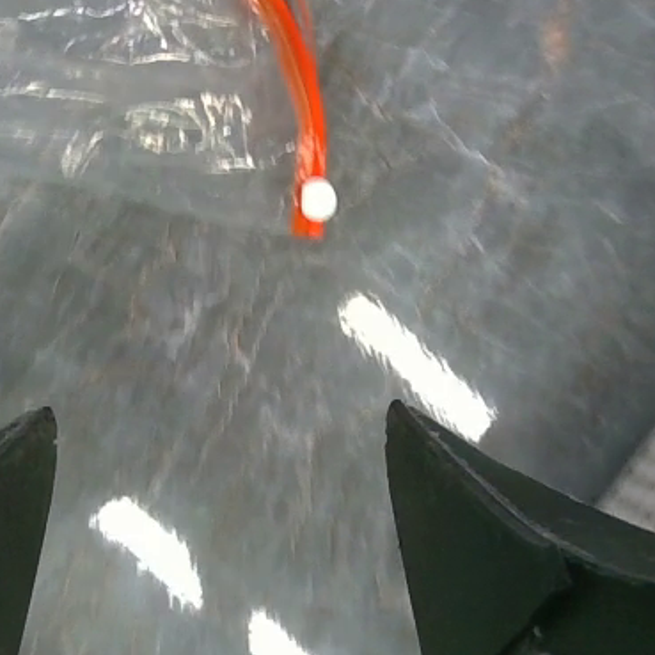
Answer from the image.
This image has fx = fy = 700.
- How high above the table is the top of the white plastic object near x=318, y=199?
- Its top is 18 mm up.
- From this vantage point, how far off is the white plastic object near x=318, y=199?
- It's roughly 288 mm from the lens.
